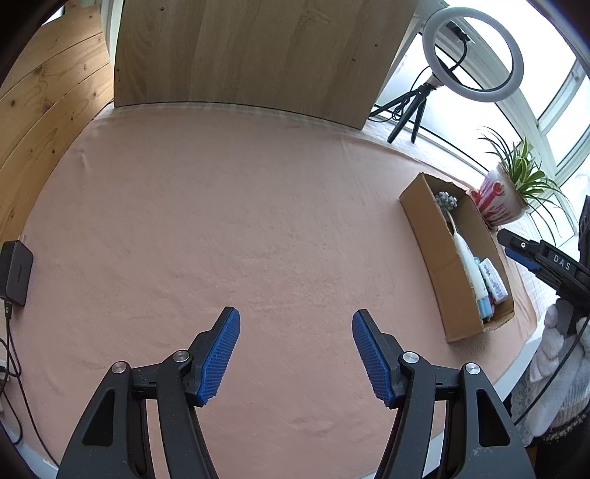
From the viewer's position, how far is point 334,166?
1.118ft

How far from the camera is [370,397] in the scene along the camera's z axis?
18.6cm

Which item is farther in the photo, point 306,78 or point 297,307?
point 306,78

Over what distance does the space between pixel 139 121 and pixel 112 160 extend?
11.1 centimetres

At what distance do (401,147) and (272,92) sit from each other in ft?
1.124

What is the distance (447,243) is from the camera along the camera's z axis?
0.256m

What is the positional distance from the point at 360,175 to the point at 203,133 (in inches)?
10.29

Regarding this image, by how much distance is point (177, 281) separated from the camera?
0.617 ft

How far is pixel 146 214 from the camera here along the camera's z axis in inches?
8.14

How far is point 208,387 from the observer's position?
2.54 inches

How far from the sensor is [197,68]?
28.4 centimetres

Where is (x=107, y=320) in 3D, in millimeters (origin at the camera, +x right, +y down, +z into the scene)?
(-171, 62, 146)

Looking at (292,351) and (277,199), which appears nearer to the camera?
(292,351)

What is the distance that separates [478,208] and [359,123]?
1.356 feet

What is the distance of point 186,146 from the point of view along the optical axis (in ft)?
0.891

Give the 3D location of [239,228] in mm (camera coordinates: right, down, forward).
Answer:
(-60, -25, 235)

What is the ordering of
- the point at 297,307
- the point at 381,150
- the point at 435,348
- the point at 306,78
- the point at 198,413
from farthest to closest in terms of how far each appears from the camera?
the point at 381,150 → the point at 306,78 → the point at 435,348 → the point at 297,307 → the point at 198,413

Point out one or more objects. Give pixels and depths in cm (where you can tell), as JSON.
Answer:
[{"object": "box", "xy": [424, 235], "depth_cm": 30.0}, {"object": "black power adapter", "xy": [17, 272]}]
